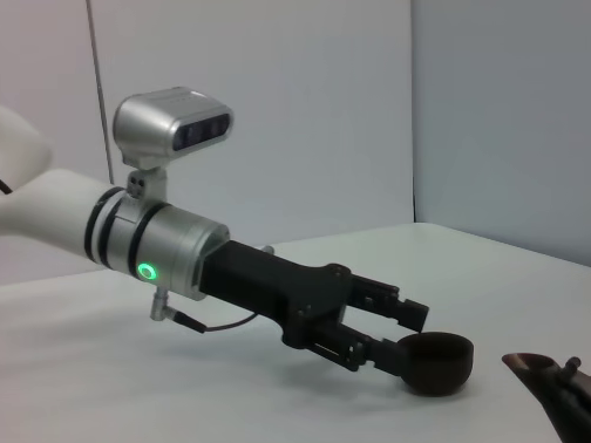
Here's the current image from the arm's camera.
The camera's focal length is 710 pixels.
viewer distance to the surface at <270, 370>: 0.512m
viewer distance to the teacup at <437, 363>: 0.441m
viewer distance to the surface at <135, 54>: 0.806m
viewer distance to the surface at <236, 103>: 0.864m
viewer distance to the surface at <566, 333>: 0.550m
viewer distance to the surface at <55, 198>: 0.484m
